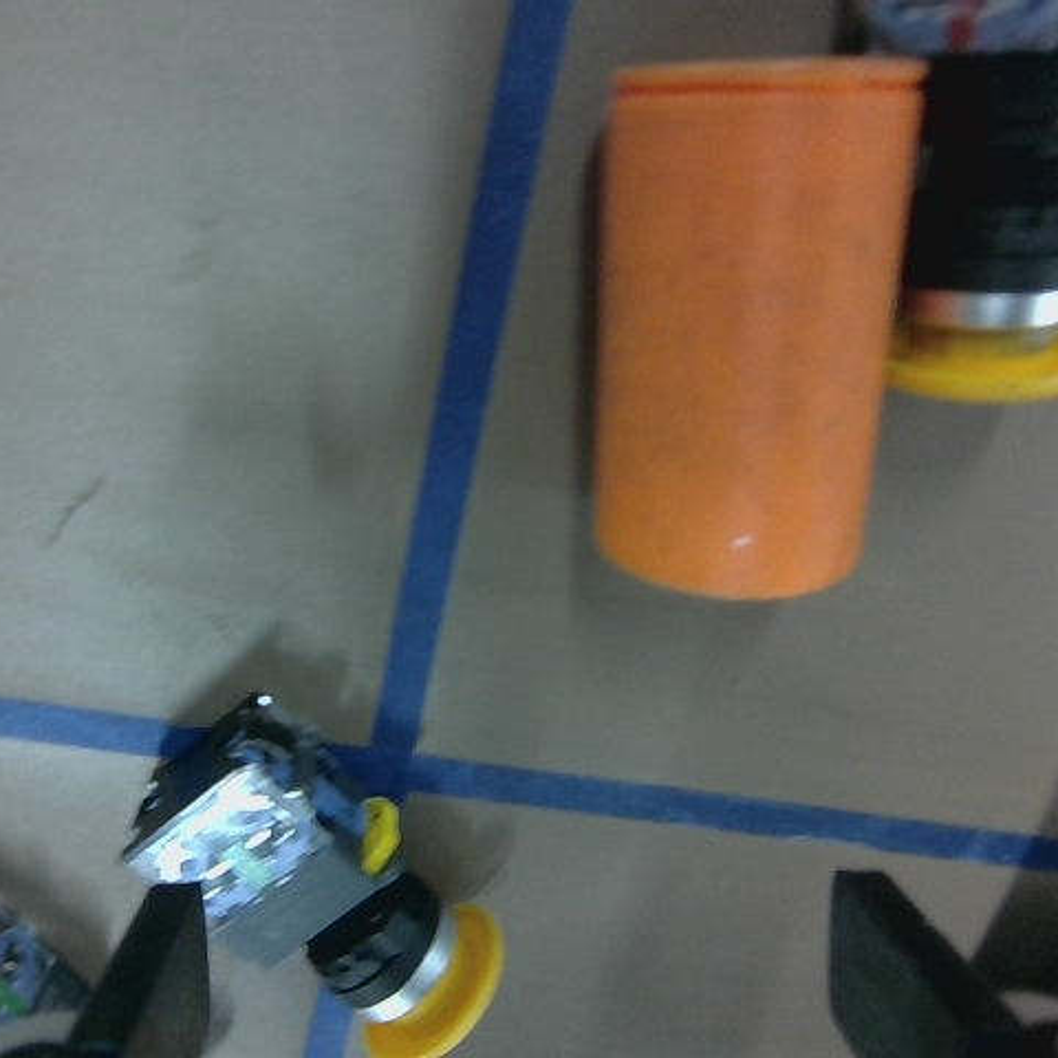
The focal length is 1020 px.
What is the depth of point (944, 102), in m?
0.159
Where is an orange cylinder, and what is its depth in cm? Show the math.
Pixel: (759, 177)
Edges: (737, 598), (766, 63)
Apparent span = √((766 − 737)² + (598 − 63)²) = 536 px
Physical span ≈ 8.2 cm
Distance = focal length × physical span ÷ apparent span = 1020 × 8.2 ÷ 536 = 15.6 cm
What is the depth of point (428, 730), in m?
0.225
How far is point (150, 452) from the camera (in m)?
0.197
